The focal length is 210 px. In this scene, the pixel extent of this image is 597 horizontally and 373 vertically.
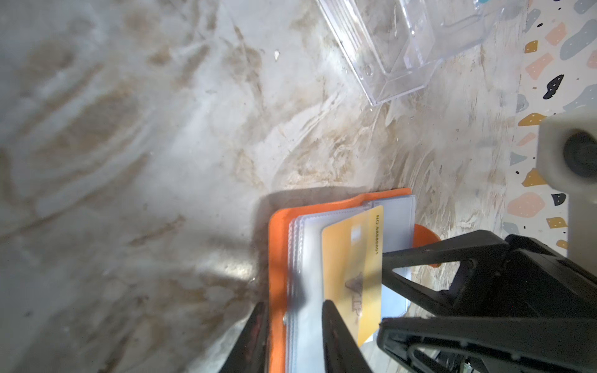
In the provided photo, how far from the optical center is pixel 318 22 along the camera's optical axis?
10.9 centimetres

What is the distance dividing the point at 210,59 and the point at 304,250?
0.085 m

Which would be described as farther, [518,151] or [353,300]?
[518,151]

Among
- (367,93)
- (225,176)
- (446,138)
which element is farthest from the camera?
(446,138)

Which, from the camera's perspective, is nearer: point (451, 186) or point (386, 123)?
point (386, 123)

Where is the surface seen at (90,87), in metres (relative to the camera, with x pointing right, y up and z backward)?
(-0.060, 0.030, -0.062)

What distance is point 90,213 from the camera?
0.065 meters

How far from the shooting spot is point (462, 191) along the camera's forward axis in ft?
0.905

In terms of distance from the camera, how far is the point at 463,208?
28.6cm

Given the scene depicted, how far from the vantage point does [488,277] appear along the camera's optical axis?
0.135m

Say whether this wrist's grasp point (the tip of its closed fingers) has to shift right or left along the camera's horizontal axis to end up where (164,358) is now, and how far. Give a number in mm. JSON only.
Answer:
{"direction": "left", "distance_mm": 50}

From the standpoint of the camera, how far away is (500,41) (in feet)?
1.018

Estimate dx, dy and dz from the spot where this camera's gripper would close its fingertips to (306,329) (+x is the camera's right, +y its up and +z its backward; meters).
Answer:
(0.007, -0.013, -0.014)

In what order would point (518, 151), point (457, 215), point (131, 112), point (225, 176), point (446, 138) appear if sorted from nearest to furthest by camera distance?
1. point (131, 112)
2. point (225, 176)
3. point (446, 138)
4. point (457, 215)
5. point (518, 151)

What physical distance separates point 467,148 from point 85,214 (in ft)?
1.174

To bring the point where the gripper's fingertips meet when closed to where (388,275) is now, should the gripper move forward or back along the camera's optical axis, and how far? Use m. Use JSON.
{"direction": "forward", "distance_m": 0.052}

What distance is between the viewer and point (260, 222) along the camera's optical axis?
0.100 metres

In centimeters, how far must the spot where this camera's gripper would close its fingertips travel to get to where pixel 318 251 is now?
3.1

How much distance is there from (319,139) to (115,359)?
4.75 inches

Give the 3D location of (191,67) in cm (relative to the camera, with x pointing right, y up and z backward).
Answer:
(-3.8, 4.4, -7.7)

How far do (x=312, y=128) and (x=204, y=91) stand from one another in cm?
5.5

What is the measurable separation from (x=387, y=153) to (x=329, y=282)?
0.102 metres

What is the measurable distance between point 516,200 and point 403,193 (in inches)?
21.71

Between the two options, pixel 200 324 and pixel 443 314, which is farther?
pixel 443 314

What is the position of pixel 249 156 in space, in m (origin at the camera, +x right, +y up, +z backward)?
(-0.020, 0.017, -0.094)

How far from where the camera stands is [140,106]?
0.069 meters

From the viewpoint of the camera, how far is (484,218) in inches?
14.37
